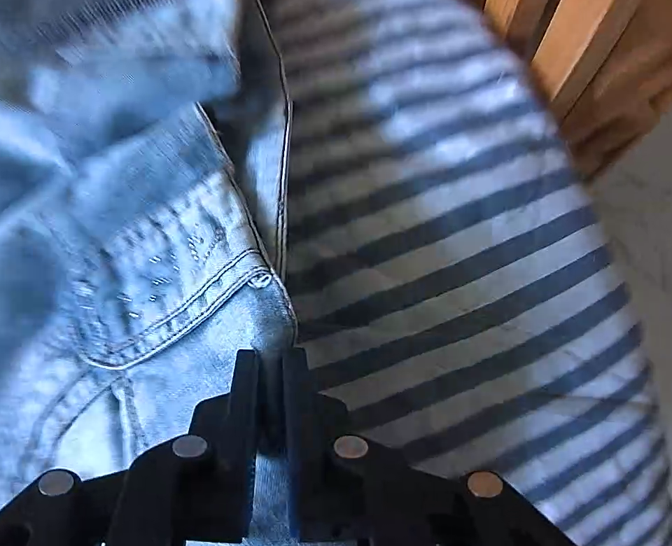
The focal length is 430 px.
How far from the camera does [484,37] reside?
0.20 meters

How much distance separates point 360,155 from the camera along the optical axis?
0.583 feet

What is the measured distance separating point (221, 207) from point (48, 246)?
72 mm

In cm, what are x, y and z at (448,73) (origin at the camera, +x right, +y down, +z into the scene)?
(5.8, -9.6, 19.5)

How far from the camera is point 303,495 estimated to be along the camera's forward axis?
68 millimetres

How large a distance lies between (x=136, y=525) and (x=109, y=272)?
0.11m

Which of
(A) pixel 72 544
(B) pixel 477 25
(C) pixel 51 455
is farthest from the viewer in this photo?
(B) pixel 477 25

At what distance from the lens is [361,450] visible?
0.251ft

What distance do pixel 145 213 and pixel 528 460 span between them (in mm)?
163

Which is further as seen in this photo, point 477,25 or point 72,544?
point 477,25

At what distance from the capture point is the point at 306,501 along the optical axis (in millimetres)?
67

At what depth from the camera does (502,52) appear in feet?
0.66

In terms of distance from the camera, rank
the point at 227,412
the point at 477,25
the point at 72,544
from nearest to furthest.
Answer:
the point at 72,544
the point at 227,412
the point at 477,25

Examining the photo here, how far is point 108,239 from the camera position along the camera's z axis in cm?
14.3

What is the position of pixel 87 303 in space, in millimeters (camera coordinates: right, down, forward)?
(-89, 12, 141)

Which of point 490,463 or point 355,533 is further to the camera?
point 490,463

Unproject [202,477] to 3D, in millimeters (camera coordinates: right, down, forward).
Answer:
(-22, 37, 70)

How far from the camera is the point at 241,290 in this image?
129 mm

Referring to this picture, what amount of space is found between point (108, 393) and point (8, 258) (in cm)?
6.7

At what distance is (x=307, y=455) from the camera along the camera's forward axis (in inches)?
3.01

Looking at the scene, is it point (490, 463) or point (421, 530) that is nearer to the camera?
point (421, 530)

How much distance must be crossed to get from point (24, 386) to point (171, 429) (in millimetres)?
70
